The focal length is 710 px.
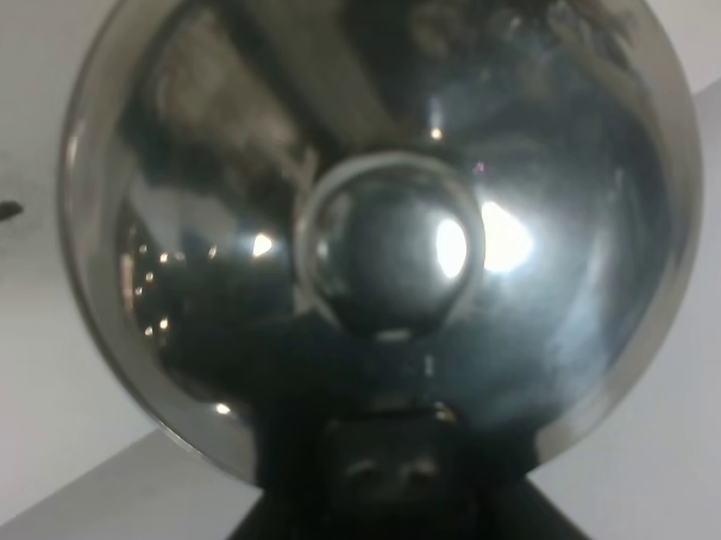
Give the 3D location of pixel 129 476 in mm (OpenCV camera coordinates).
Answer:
(-128, 114, 400)

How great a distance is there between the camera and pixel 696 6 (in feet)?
1.150

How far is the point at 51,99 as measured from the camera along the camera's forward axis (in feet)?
0.649

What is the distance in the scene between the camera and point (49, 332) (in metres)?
0.280

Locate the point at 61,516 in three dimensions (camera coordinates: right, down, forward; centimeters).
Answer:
(-16.5, 13.6, 39.8)

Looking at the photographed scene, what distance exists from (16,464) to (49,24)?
24.7cm

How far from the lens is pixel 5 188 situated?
8.42 inches

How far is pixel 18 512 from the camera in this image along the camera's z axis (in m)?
0.389

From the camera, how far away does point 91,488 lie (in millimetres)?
398

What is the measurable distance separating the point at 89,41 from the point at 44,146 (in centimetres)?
3.7

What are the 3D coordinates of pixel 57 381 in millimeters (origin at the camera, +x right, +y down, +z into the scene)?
(-130, 48, 310)

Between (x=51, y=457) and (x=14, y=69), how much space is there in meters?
0.240

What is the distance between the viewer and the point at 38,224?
9.12 inches

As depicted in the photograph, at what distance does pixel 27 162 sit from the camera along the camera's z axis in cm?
21.1

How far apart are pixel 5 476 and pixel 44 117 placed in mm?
226

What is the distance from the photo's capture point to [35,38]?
0.182 meters
